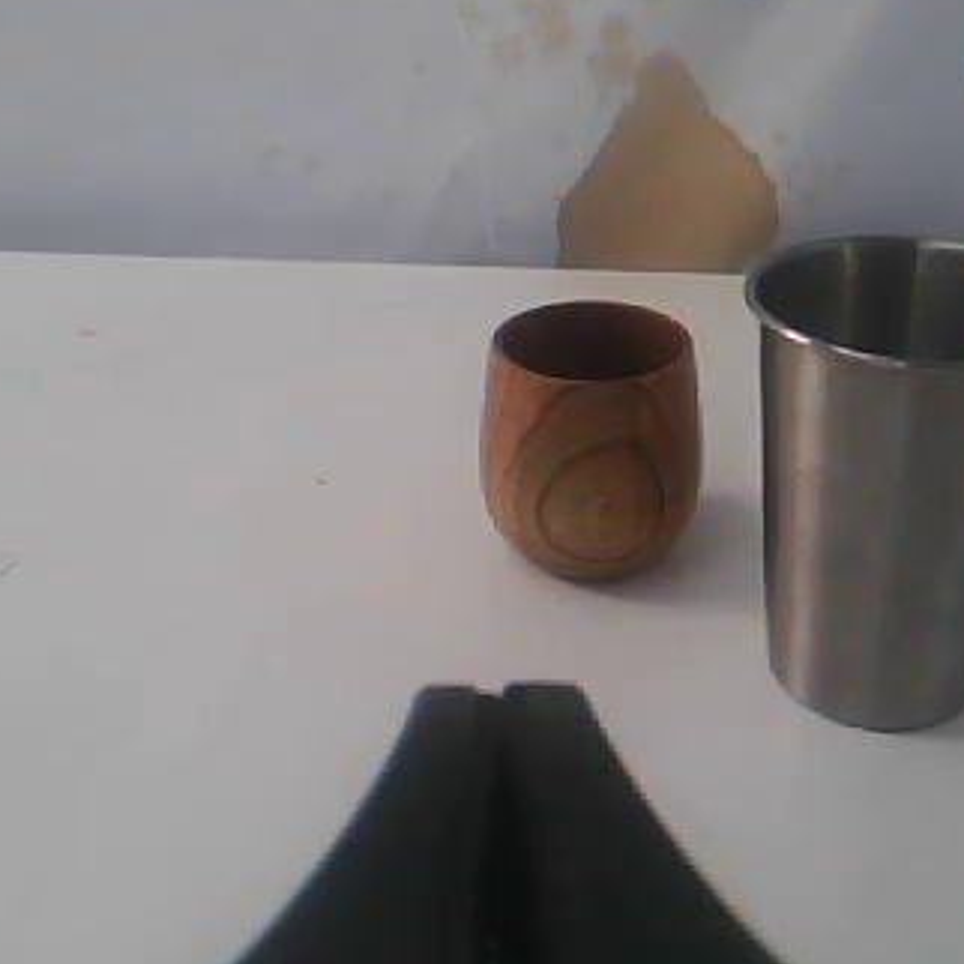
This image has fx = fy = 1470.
(1) The wooden cup — how wide is it in reality?
Solution: About 71 millimetres.
(2) Guess how far the wooden cup is from the lens.
Solution: About 460 millimetres.
